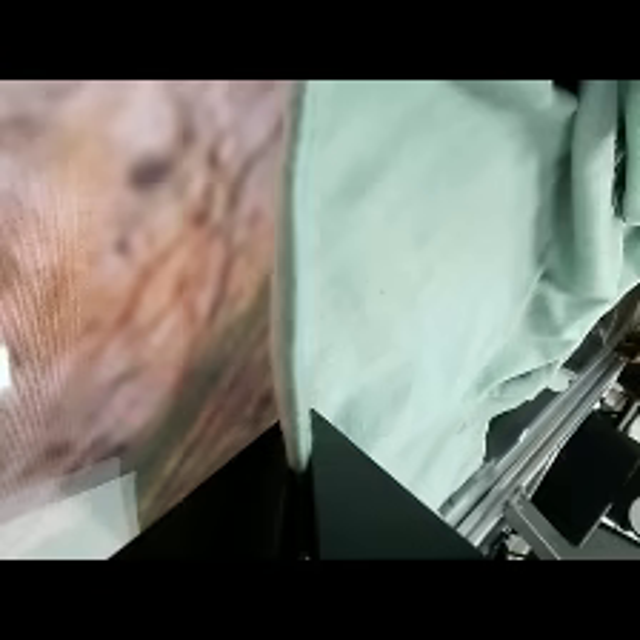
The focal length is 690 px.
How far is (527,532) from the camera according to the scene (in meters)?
0.62

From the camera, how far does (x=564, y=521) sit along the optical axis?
769 millimetres

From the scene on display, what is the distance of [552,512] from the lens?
30.67 inches

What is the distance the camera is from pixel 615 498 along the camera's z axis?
2.423 feet

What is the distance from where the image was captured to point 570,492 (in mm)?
765

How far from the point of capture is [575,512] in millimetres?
761
